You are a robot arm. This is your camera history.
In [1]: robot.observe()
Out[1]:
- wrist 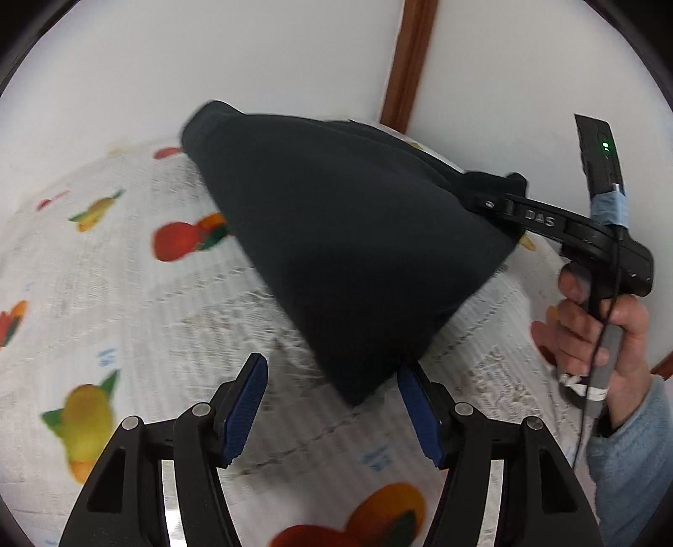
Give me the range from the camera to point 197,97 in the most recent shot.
About 30.8 centimetres
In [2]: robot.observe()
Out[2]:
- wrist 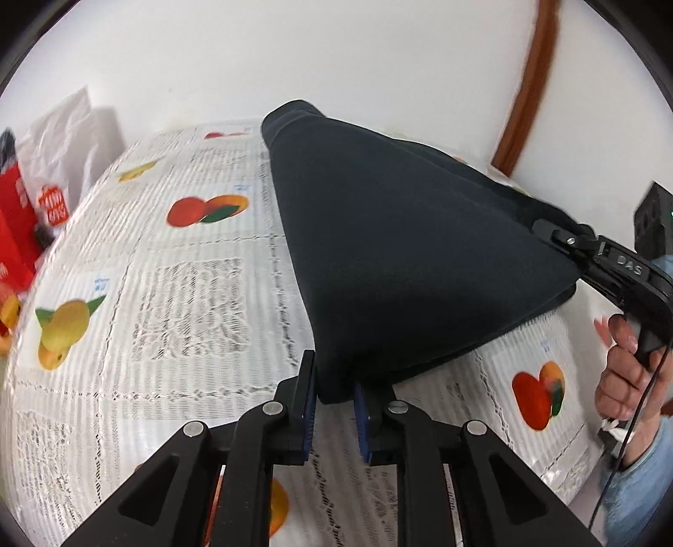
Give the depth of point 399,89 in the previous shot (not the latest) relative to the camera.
About 45.4 centimetres
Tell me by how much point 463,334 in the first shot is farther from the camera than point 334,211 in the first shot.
About 3.2 centimetres
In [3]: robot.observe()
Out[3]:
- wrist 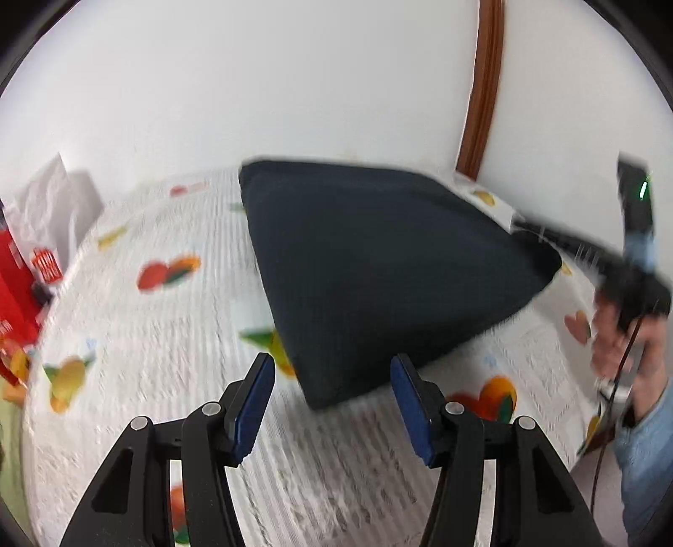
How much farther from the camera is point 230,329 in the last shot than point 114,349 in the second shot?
8.8 centimetres
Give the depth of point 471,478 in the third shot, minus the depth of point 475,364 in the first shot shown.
-11.7 centimetres
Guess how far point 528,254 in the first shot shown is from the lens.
About 27.9 centimetres
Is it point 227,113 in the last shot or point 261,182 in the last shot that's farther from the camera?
Point 227,113 in the last shot
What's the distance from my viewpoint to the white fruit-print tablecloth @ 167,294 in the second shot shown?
About 15.3 centimetres
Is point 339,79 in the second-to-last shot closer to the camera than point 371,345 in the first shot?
No
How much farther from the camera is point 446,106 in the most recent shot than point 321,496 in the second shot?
42.5 centimetres
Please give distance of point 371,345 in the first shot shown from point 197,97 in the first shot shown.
About 48.0 centimetres
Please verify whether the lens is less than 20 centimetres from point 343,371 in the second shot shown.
Yes
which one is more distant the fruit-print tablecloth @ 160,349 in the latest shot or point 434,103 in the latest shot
Point 434,103 in the latest shot
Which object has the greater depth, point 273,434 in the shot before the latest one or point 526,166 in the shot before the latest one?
Point 526,166 in the shot before the latest one
